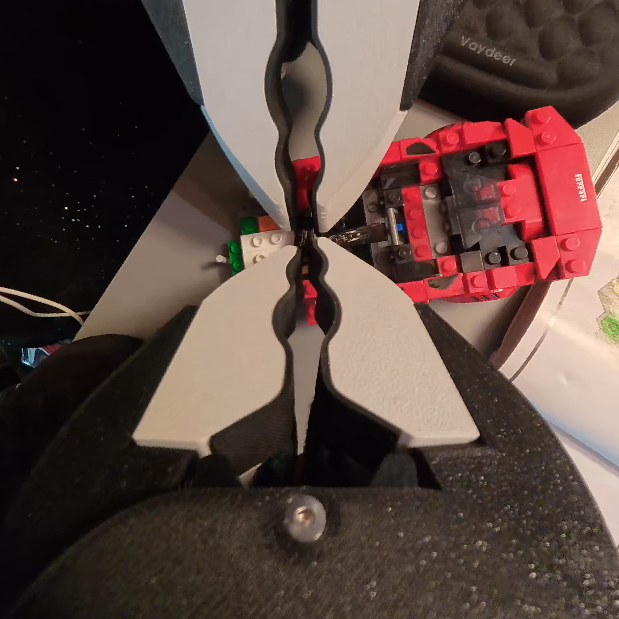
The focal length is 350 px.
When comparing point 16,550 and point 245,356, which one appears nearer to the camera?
point 16,550

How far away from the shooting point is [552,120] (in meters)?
0.123

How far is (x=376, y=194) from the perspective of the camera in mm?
151

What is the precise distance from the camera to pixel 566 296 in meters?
0.147

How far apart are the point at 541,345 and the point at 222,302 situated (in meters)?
0.127

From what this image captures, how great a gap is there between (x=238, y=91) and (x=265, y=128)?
13 millimetres

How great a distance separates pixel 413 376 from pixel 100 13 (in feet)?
0.675

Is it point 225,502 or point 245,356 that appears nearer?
point 225,502

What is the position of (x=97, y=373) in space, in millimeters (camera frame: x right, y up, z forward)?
(-93, -27, 160)

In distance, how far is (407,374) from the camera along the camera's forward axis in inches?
3.04

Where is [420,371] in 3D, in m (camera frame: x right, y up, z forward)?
(0.024, -0.013, 0.078)

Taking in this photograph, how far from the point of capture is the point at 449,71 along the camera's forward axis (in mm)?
142

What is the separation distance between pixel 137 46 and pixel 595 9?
205 millimetres

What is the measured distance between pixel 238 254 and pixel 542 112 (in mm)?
134

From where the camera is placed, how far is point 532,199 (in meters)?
0.128

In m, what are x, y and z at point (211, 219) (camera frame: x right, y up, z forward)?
(-0.048, 0.046, 0.171)

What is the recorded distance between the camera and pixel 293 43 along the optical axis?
0.121 metres

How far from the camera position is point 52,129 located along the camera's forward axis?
0.515 ft

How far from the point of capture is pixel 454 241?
142 mm

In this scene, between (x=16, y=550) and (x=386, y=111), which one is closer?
(x=16, y=550)

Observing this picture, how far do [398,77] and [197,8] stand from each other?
0.192ft
